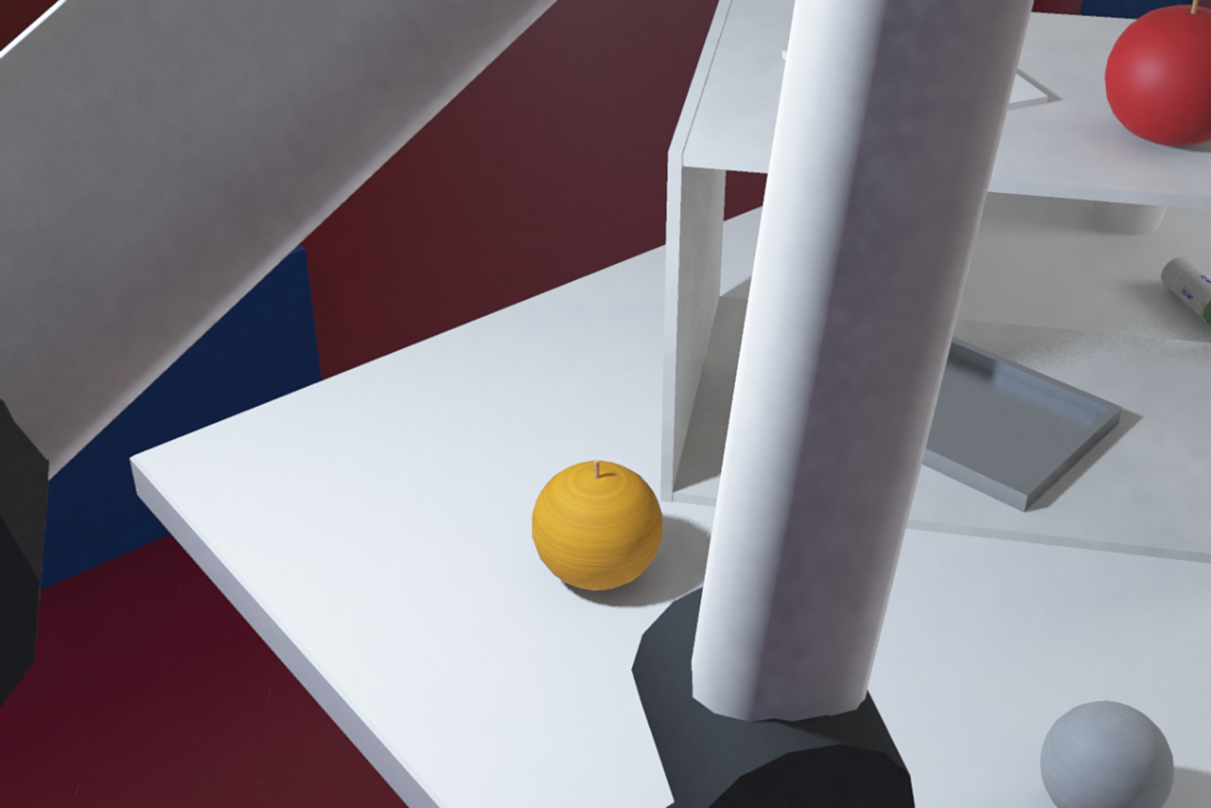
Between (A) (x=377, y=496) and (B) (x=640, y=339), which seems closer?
(A) (x=377, y=496)

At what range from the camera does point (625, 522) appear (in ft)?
2.59

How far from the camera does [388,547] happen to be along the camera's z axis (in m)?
0.85

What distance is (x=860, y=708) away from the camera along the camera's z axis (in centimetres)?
55.7

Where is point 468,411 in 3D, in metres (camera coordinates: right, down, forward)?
(-0.079, 0.004, 0.950)

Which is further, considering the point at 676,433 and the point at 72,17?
the point at 676,433

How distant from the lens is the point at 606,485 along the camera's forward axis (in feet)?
2.61

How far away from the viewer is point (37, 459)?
0.28 metres

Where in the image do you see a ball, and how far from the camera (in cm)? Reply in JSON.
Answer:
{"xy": [1106, 759], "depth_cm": 66.9}

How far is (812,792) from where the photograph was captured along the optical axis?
0.55m

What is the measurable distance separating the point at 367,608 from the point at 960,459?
1.066ft

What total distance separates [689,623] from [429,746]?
7.87 inches

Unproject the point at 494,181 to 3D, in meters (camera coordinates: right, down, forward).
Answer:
(-0.214, -0.428, 3.155)

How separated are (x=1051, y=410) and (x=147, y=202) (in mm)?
737

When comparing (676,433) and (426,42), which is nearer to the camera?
(426,42)

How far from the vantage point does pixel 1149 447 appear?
0.91 meters

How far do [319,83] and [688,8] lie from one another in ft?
12.09

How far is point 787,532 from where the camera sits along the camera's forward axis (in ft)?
1.64
